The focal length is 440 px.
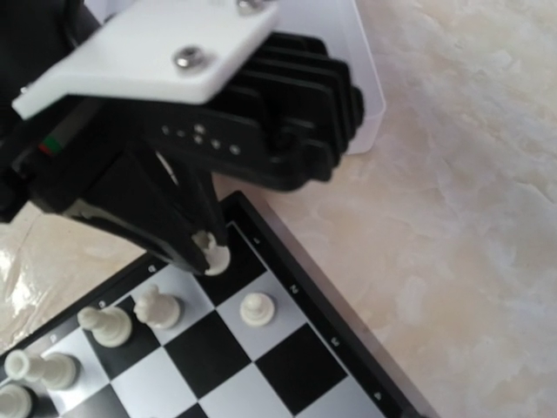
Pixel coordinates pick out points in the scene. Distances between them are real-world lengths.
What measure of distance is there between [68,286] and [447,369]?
21.0cm

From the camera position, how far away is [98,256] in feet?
0.799

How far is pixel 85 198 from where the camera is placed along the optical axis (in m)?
0.132

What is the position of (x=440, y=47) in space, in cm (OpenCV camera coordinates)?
(11.6, -11.3, 28.8)

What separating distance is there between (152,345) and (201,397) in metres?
0.035

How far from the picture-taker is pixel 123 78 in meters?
0.093

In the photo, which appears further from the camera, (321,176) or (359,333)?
(359,333)

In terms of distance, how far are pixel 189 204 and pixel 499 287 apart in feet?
0.549

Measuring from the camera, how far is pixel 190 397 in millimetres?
194

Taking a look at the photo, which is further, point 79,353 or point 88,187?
point 79,353

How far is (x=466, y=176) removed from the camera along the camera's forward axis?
24.8cm

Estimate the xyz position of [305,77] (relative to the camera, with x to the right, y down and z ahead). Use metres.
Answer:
(0.006, -0.026, 0.087)

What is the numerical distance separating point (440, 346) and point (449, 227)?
2.57 inches

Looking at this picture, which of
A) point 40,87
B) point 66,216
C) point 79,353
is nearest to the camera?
point 40,87

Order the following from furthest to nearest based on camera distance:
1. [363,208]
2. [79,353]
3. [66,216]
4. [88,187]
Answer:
[363,208] → [79,353] → [66,216] → [88,187]

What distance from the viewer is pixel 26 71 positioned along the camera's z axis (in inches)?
4.79

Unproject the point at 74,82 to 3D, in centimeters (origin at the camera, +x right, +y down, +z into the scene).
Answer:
(-4.9, -3.1, 10.2)

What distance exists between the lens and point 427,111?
0.268m

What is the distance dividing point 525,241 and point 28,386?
10.92 inches

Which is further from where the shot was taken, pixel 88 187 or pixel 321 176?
pixel 88 187

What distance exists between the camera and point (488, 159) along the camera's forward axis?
25.2 cm

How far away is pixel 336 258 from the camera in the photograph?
0.235 meters

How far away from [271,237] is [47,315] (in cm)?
13.5
